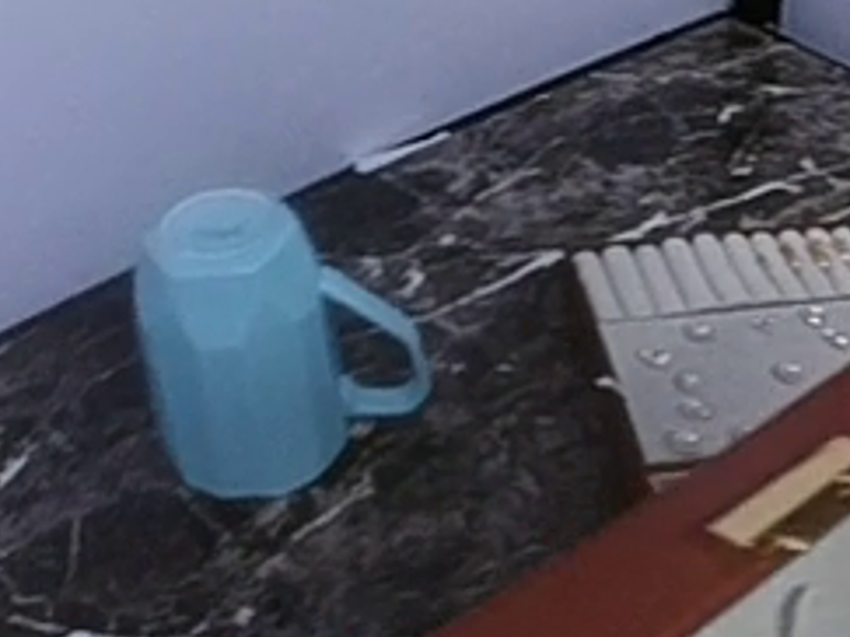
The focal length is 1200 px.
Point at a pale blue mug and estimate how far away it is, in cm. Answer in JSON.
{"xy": [243, 351], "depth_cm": 44.7}
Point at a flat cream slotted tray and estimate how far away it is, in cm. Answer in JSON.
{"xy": [746, 334], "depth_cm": 52.9}
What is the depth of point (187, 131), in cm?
63.1
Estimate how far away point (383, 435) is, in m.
0.522
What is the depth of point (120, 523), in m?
0.488
